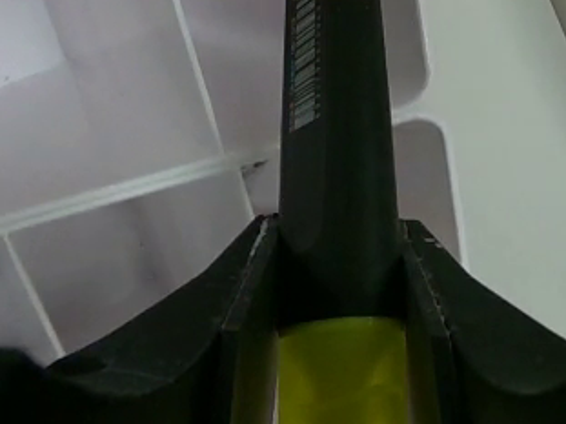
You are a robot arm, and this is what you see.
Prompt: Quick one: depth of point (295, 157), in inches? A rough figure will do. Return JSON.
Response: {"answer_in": 5}

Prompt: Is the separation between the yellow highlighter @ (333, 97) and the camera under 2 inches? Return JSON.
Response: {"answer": false}

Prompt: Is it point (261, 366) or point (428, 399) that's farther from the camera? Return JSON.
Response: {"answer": "point (261, 366)"}

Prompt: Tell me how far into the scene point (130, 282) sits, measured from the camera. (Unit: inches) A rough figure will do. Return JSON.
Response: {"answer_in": 12}

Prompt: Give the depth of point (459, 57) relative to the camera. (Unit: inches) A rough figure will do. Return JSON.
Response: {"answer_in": 15}

